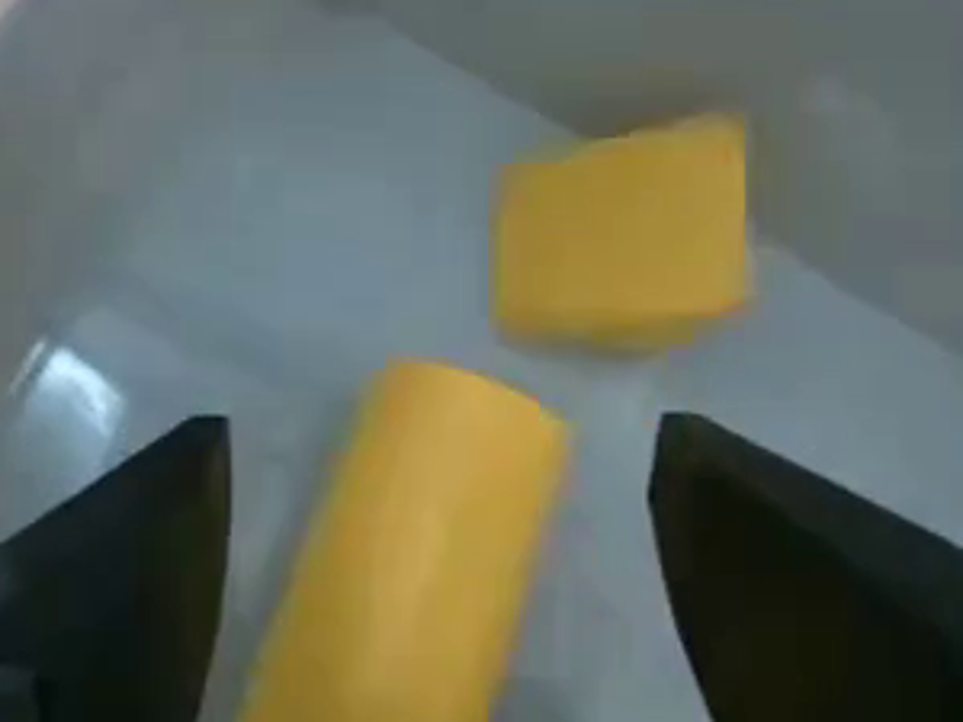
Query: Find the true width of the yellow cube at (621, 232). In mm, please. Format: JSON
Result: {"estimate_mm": 39}
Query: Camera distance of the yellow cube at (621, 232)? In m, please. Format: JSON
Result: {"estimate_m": 0.16}
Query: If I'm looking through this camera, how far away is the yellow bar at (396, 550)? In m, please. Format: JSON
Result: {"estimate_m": 0.12}
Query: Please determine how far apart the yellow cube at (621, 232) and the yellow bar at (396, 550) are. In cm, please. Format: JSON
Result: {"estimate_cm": 6}
